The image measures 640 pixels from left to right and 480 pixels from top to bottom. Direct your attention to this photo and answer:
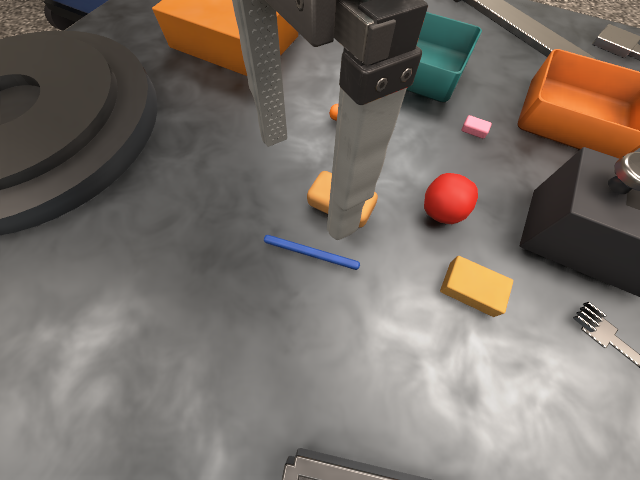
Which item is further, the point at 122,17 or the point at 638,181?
the point at 122,17

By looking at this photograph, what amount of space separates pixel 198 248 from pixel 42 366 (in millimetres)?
183

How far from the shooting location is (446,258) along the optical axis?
339mm

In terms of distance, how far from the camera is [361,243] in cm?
34.7

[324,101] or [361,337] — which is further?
[324,101]

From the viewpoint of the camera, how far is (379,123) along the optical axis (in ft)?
0.34

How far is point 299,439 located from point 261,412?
0.137ft

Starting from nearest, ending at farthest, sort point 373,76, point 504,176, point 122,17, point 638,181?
1. point 373,76
2. point 638,181
3. point 504,176
4. point 122,17

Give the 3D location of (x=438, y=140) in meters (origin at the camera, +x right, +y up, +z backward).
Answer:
(0.166, 0.140, -0.414)

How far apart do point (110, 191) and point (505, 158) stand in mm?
523

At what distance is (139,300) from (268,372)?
16.1 centimetres

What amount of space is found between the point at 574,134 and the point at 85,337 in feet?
2.07

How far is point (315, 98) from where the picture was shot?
0.45 m

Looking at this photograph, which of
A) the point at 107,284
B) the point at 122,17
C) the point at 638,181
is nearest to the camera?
the point at 638,181

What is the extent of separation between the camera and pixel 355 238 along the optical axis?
0.35 meters

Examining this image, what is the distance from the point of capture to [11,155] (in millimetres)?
346

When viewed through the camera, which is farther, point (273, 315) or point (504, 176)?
point (504, 176)

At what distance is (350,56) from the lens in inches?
3.32

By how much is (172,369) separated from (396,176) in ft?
1.11

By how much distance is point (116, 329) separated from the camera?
1.004 ft

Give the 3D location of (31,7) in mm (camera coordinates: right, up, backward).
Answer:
(-1998, 1610, -2044)

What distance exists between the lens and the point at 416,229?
355mm

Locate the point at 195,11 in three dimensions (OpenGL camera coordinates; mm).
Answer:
(-187, 344, -444)
